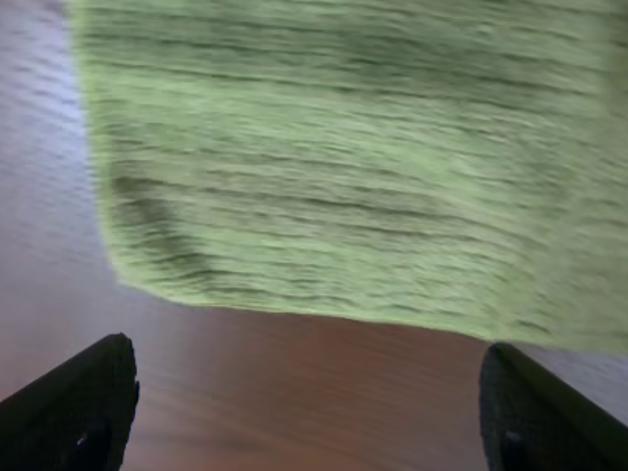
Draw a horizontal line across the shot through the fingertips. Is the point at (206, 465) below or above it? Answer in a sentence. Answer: In the shot, the point at (206, 465) is below the fingertips.
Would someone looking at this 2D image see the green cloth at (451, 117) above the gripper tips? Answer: Yes.
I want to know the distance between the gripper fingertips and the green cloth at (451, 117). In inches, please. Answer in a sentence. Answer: The green cloth at (451, 117) sits 3.8 inches from the gripper's fingertips.
